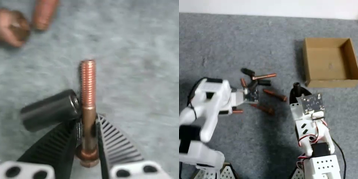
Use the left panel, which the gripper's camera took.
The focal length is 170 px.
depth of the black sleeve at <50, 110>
11.3 cm.
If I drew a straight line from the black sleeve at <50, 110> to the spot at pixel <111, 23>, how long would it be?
6.7 cm.
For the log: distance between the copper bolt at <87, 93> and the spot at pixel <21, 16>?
5.8 cm.
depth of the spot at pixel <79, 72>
10.7 cm.
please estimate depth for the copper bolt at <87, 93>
10.9 cm.
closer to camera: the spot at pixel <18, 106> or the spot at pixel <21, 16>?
The spot at pixel <21, 16>.
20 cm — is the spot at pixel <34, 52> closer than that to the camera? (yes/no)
Yes.
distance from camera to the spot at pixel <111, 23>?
9.4 cm.
